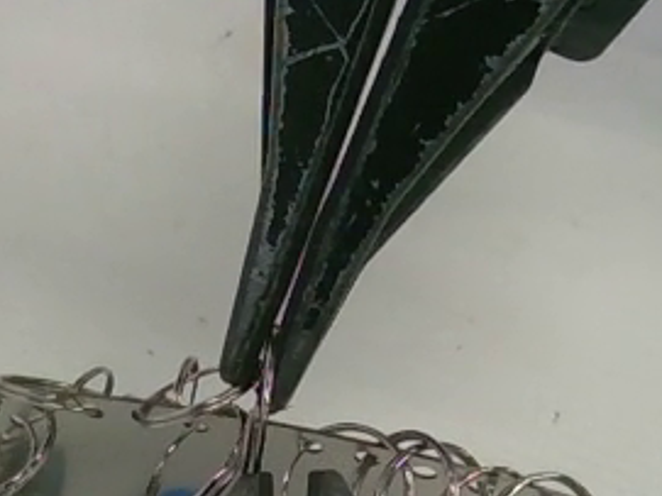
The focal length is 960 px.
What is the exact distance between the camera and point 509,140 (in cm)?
37.9

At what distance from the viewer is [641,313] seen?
0.331m

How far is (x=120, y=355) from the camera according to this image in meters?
0.295

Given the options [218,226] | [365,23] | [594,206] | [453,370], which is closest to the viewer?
[365,23]

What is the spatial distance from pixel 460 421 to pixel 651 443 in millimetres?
61

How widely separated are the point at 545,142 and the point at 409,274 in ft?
0.299

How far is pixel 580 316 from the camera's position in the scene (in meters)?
0.327

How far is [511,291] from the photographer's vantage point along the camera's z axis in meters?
0.331

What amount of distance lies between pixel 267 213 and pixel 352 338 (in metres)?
0.175

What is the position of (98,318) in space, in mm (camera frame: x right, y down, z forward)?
(-74, 23, 303)

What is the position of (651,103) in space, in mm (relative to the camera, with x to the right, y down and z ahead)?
(131, -58, 404)

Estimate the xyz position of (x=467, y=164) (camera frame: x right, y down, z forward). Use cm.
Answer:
(5.1, -3.0, 36.8)

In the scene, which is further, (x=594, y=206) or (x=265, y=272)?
(x=594, y=206)

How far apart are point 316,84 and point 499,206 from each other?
0.236 metres

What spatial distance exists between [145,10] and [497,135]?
0.153 m

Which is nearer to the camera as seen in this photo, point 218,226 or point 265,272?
point 265,272

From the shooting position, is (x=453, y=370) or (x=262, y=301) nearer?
(x=262, y=301)

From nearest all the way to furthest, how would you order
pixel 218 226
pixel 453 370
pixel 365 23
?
pixel 365 23 < pixel 453 370 < pixel 218 226

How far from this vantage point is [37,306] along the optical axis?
0.303 m

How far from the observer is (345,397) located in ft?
0.967

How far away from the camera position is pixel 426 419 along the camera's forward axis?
0.960 ft

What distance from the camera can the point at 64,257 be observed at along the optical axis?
0.318 meters
